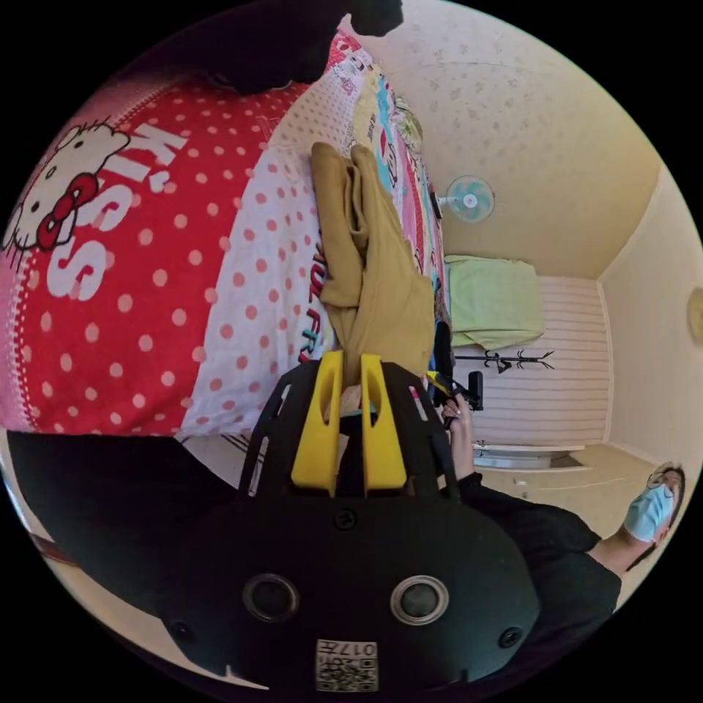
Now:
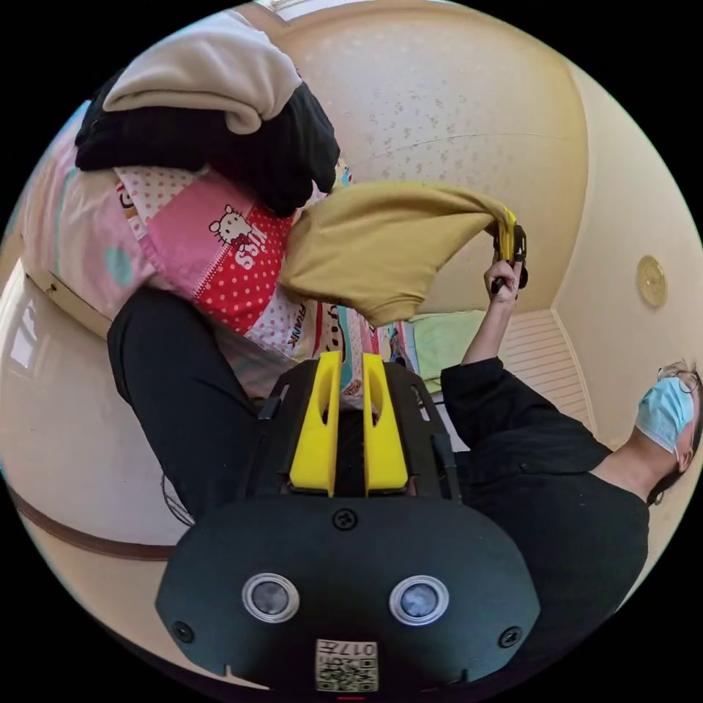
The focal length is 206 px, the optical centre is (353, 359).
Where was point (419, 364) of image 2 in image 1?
[453, 314]
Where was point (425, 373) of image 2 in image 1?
[458, 324]
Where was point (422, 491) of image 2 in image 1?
on the gripper
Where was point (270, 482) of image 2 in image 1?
on the gripper
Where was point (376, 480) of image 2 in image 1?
on the gripper
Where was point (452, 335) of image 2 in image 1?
[491, 286]
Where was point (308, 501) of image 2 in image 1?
on the gripper
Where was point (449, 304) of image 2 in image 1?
[492, 250]
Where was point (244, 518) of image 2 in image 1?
on the gripper
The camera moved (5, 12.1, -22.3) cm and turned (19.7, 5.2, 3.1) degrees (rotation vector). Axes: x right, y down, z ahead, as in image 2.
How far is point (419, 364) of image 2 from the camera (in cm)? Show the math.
Match in image 1: (453, 314)
Lens distortion: too large to triangulate
Depth by eye ≈ 218.4 cm
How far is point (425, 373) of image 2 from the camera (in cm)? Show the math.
Match in image 1: (458, 324)
Lens distortion: too large to triangulate
Depth by eye ≈ 207.5 cm
